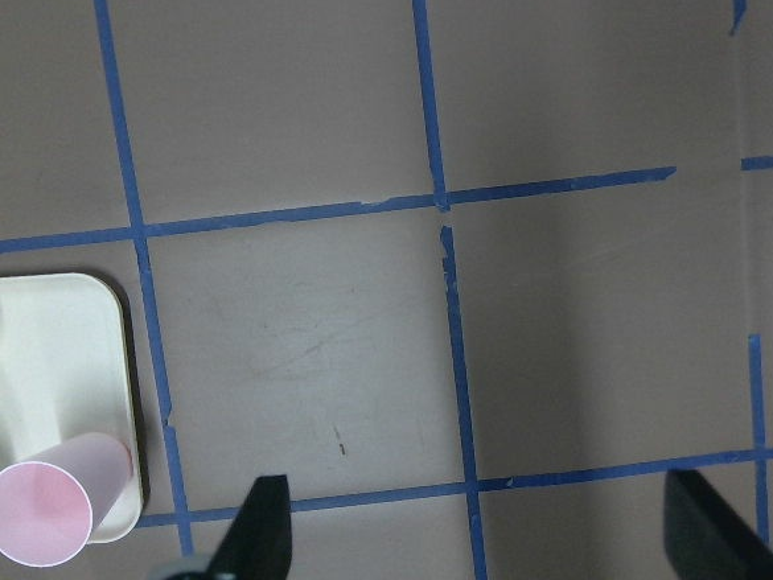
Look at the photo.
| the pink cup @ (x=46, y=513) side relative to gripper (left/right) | left |
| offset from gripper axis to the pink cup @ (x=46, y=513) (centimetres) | left 30.3, down 16.4 |
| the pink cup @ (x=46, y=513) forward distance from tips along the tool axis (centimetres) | 28.4 |
